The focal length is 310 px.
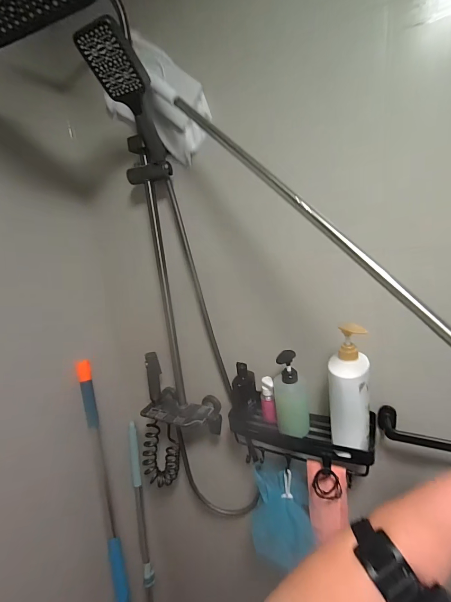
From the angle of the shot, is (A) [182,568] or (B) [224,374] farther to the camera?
(A) [182,568]

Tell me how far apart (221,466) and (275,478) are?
24.5cm

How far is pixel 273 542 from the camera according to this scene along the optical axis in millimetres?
668

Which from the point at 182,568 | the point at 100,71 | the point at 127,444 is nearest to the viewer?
the point at 100,71

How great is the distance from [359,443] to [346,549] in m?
0.33

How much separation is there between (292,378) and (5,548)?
2.923 feet

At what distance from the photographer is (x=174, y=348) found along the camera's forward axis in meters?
0.84

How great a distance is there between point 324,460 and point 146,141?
77.1cm

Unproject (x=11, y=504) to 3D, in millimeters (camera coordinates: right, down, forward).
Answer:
(-583, 552, 832)

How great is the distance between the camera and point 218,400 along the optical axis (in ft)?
2.90

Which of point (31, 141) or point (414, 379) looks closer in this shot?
point (414, 379)

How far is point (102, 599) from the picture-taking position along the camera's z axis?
97.0 centimetres

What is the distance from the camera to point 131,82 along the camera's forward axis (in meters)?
0.57

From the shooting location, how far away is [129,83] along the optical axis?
573mm

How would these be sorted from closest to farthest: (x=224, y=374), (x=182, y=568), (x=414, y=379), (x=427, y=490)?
(x=427, y=490)
(x=414, y=379)
(x=224, y=374)
(x=182, y=568)

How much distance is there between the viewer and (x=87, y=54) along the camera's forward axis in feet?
1.79

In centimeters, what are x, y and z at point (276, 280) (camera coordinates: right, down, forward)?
(12.1, -5.0, 72.5)

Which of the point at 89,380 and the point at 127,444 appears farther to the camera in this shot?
the point at 127,444

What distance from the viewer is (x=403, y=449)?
2.164 feet

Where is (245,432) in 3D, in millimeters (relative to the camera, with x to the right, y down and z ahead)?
(49, 321, 749)

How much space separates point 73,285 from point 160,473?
633 millimetres

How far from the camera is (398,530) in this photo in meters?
0.29

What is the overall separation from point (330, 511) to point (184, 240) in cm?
70.1
